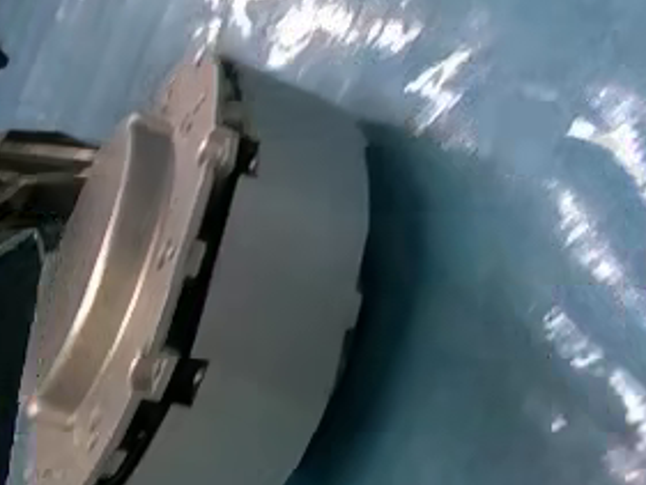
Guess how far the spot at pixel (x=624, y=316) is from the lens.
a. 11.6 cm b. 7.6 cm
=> a
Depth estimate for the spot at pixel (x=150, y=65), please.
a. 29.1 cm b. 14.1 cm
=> a
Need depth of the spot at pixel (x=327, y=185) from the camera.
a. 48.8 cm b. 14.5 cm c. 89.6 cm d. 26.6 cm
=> b
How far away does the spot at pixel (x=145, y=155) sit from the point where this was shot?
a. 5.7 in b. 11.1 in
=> a
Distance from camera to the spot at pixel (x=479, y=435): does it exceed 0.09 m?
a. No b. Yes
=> b
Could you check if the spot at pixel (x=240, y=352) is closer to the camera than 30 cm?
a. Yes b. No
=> a
